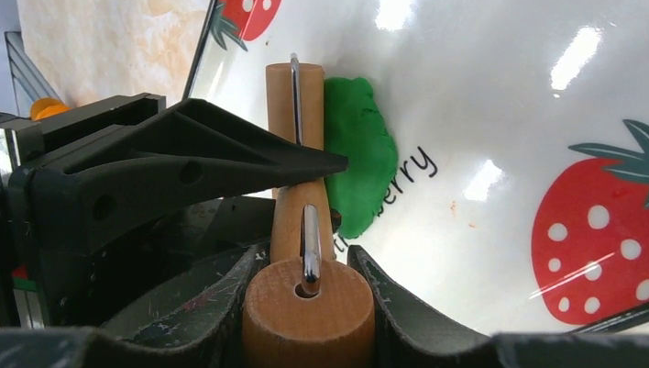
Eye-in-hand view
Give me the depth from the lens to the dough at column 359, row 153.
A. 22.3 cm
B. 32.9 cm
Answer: A
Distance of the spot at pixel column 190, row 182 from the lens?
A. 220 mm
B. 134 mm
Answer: B
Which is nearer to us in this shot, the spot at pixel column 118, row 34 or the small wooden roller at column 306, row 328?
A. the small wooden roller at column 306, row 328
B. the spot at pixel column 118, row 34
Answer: A
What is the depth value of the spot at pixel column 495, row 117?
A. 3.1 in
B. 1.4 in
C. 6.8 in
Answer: C
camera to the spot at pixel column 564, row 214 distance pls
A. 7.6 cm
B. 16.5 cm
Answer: B
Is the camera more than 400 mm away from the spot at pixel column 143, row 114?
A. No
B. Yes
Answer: A
